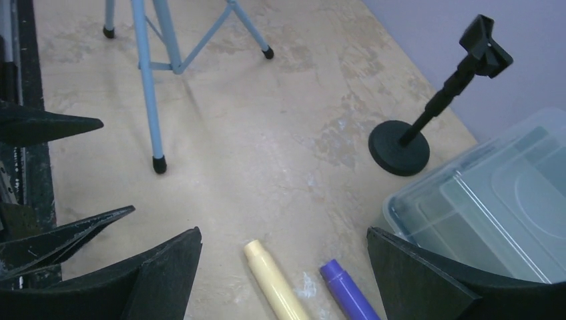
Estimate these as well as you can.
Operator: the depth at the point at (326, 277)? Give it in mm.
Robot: ~382 millimeters
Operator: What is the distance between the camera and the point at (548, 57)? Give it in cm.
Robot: ~42.2 centimeters
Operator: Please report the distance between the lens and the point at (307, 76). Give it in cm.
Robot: ~57.4 centimeters
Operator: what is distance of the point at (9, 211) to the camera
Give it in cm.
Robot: ~22.5 centimeters
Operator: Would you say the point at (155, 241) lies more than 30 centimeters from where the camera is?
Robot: Yes
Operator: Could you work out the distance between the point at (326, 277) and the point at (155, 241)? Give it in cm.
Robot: ~23.6 centimeters
